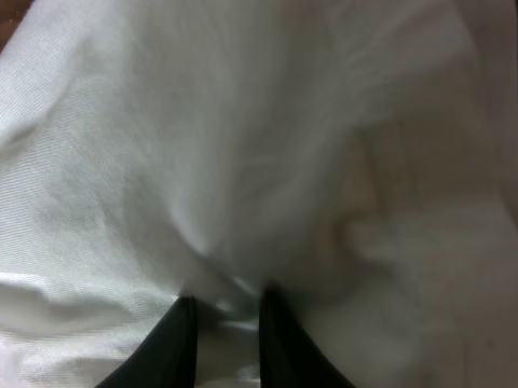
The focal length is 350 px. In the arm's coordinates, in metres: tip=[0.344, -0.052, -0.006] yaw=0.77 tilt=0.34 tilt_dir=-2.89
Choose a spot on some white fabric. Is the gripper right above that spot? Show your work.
White fabric: pixel (205, 149)
Where the gripper would land: (234, 311)
Error right in the picture ≈ -0.008 m
Error up in the picture ≈ 0.046 m
Picture right, in the arm's axes = (cos(yaw), sin(yaw)) = (cos(0.77), sin(0.77)) = (0.718, 0.696)
Picture up, in the arm's axes = (-sin(yaw), cos(yaw)) = (-0.696, 0.718)
Move = error right × picture right + error up × picture up = -0.008 × (0.718, 0.696) + 0.046 × (-0.696, 0.718) = (-0.038, 0.027) m
New position = tip + move = (0.344, -0.052) + (-0.038, 0.027) = (0.306, -0.025) m
Length of the move = √((-0.038)² + 0.027²) = 0.047 m
Lined up (within 0.02 m)? 0.047 ≥ 0.02, so no
